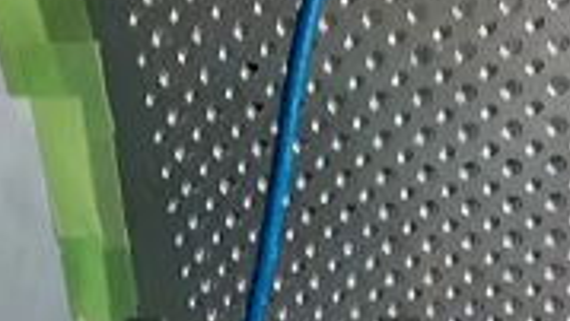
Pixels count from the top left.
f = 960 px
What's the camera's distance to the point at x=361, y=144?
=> 18.5 inches
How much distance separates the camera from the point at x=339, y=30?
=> 17.6 inches
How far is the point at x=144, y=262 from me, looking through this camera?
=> 20.2 inches
